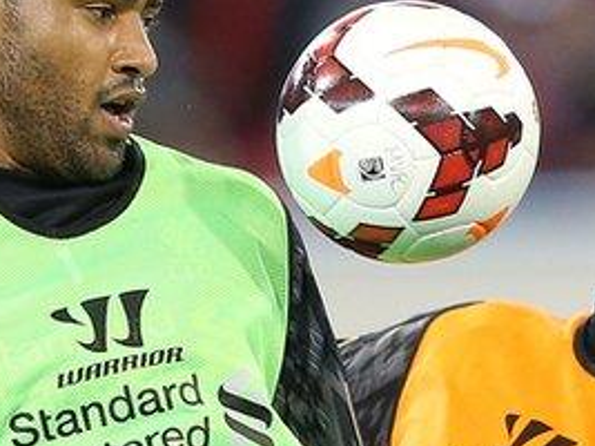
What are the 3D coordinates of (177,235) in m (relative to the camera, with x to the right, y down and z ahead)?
(-0.21, 0.02, 9.17)

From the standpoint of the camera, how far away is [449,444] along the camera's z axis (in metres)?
10.7

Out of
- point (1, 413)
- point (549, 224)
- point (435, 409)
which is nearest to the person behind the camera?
point (1, 413)

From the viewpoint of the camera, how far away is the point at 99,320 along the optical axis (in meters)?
8.78

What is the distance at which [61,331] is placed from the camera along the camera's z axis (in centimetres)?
869

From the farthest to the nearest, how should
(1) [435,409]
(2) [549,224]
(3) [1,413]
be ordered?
(2) [549,224], (1) [435,409], (3) [1,413]

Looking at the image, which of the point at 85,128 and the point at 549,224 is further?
the point at 549,224

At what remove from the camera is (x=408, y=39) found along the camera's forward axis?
9891 millimetres

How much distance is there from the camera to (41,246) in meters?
8.86

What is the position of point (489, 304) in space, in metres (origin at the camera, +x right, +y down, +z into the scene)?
(0.40, 0.17, 11.18)

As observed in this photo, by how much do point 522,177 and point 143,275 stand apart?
1171mm

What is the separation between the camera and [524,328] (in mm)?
11035

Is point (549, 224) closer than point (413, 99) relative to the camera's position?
No

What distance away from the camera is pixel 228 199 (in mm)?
9423

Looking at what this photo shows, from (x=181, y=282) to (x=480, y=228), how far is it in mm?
985

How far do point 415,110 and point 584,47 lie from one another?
13499 millimetres

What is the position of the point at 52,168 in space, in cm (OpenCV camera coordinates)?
(-41, -9, 903)

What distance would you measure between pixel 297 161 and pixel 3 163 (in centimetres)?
87

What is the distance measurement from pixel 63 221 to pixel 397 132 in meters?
0.94

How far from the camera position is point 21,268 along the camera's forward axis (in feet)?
28.8

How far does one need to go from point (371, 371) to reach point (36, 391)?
2.47m

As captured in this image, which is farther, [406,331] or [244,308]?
[406,331]

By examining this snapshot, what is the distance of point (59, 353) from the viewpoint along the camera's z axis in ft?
28.4
